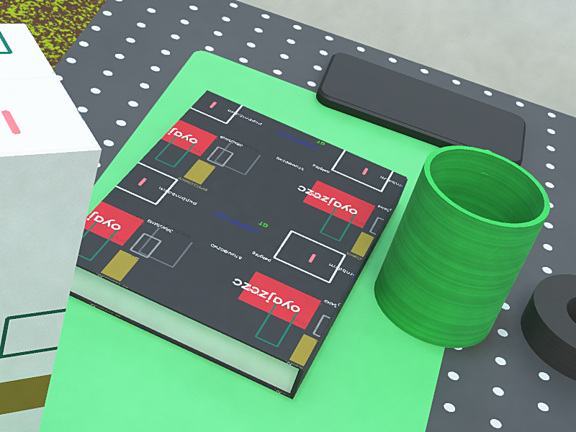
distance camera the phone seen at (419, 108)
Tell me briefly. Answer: About 0.83 meters.
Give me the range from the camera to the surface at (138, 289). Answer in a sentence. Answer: Its depth is about 0.59 meters.
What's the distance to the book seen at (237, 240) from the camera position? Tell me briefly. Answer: Roughly 0.64 meters from the viewpoint.
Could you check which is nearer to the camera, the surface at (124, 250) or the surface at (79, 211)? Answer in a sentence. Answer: That's the surface at (79, 211).
